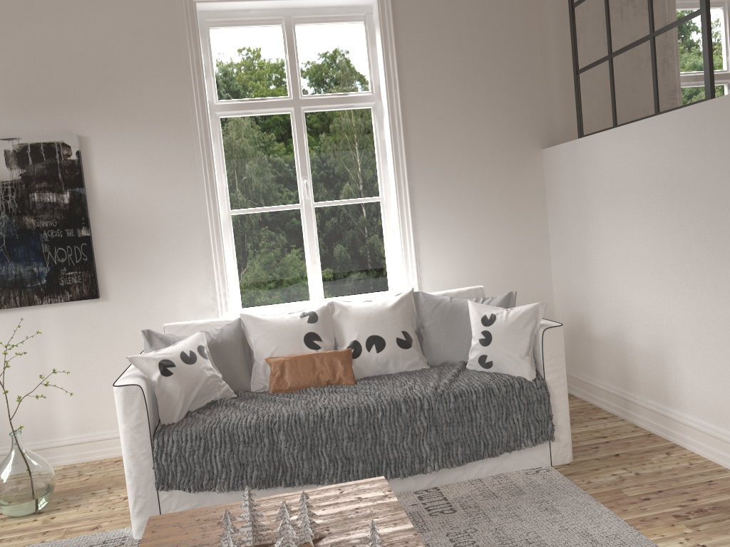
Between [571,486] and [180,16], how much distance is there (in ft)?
10.3

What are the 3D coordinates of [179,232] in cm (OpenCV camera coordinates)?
(-106, -23, 361)

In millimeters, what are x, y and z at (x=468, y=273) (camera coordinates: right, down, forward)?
(648, -2, 3947)

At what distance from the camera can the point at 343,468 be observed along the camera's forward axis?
264 centimetres

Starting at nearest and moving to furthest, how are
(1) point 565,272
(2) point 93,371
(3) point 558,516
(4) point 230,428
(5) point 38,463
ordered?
(3) point 558,516 → (4) point 230,428 → (5) point 38,463 → (2) point 93,371 → (1) point 565,272

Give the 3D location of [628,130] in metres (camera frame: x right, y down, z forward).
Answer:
(1.29, -0.70, 3.10)

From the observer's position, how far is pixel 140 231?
3.57 metres

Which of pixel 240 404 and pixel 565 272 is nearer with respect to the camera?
pixel 240 404

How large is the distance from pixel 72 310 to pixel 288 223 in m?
1.33

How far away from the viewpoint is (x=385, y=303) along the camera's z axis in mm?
3204

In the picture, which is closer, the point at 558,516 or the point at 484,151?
the point at 558,516

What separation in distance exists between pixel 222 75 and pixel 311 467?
7.91 feet

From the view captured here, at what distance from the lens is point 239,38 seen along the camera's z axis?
12.5 feet

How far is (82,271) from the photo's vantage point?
11.4ft

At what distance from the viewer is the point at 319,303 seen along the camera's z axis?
13.0ft

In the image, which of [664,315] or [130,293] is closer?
[664,315]

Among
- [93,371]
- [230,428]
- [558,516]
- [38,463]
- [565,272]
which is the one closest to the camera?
[558,516]

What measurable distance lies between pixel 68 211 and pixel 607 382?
123 inches

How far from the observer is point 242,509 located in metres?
2.02

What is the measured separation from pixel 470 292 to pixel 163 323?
1.75m

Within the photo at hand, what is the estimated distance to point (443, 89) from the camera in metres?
3.85

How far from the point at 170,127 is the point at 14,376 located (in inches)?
63.8

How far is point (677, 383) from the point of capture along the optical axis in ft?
9.69
